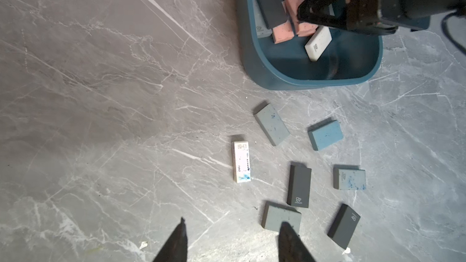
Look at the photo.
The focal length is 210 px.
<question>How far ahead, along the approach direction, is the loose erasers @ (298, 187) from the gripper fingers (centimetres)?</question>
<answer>12.4 cm</answer>
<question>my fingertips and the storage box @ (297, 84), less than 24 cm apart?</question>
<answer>yep</answer>
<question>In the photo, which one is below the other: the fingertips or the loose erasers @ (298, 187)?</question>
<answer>the fingertips</answer>
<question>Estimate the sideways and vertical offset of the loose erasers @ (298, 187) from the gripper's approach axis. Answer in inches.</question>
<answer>3.0 in to the right, 3.7 in down</answer>
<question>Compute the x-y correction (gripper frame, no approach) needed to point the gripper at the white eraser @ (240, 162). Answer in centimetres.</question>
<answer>0.6 cm to the right, 5.8 cm down</answer>
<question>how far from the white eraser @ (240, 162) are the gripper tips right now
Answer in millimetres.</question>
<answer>135 mm</answer>
